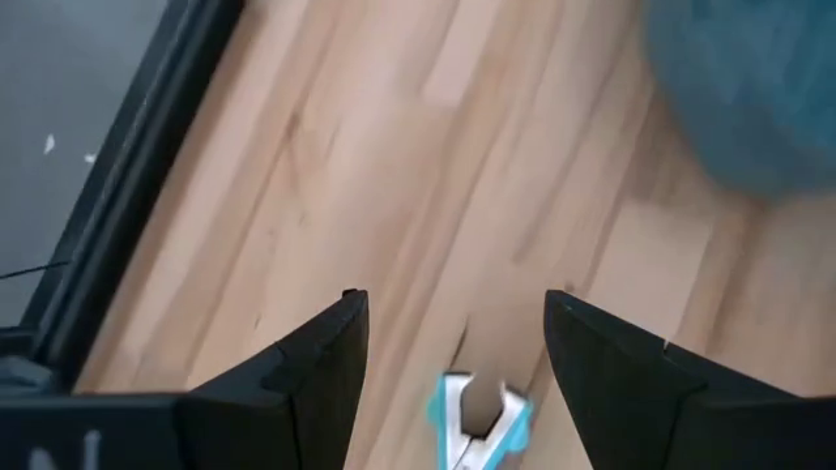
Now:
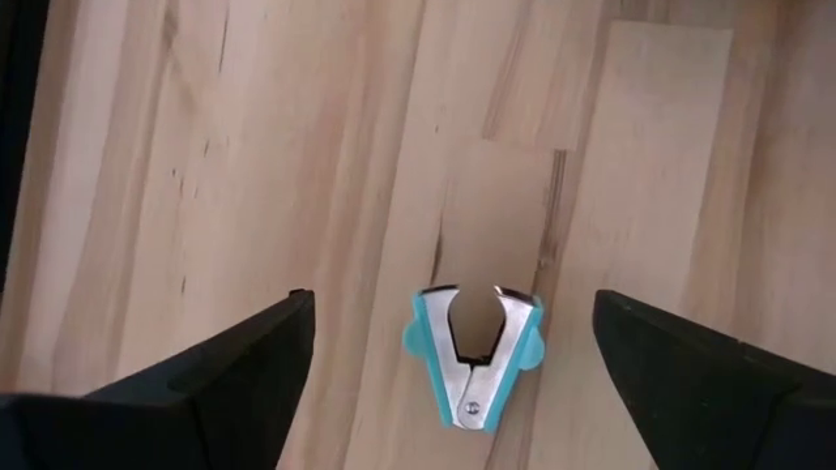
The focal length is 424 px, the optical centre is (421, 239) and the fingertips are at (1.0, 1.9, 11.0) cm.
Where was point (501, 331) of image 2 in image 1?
[499, 415]
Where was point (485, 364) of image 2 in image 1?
[481, 439]
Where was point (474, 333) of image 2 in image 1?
[478, 417]
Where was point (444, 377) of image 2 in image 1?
[448, 444]
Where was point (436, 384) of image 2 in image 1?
[441, 449]
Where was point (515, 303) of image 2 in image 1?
[513, 396]
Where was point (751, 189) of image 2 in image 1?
[711, 342]
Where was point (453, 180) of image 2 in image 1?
[484, 289]
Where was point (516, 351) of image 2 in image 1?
[508, 434]
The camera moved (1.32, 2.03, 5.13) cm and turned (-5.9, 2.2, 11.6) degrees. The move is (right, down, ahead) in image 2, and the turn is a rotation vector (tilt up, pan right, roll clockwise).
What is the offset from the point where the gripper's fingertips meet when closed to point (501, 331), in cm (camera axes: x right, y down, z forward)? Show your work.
In image 1: (499, 415)
Lens distortion: small, but the parallax is too slight for a reliable depth
Depth ~ 14.7 cm
Right of the camera = (x - centre x) * depth / focal length = (501 - 421) * 14.7 / 424 = 2.8 cm
Down from the camera = (y - centre y) * depth / focal length = (331 - 239) * 14.7 / 424 = 3.2 cm
Offset = (right, down, depth) - fingertips = (2.8, 3.2, 14.7) - (1.0, 1.9, 11.0) = (1.8, 1.3, 3.7) cm
Between the fingers? no
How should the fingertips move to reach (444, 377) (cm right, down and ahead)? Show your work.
In image 1: (448, 444)
Lens distortion: small
With the camera's turn undone = (448, 444) rotated by (5.9, -2.2, -11.6) degrees = (466, 385)
Parallax in x = 466 - 444 = 22 px
Pixels from centre = 466 - 421 = 45 px
Depth = (focal length * move right - pixels from centre * move ahead) / parallax = (424 * 1.32 - 45 * 5.13) / 22 = (559.68 - 230.85) / 22 = 328.83 / 22 = 14.9 cm
Right of the camera = (x - centre x) * depth / focal length = (444 - 421) * 14.9 / 424 = 0.8 cm
Down from the camera = (y - centre y) * depth / focal length = (377 - 239) * 14.9 / 424 = 4.8 cm
Offset = (right, down, depth) - fingertips = (0.8, 4.8, 14.9) - (1.0, 1.9, 11.0) = (-0.2, 2.9, 3.9) cm
Between the fingers? no
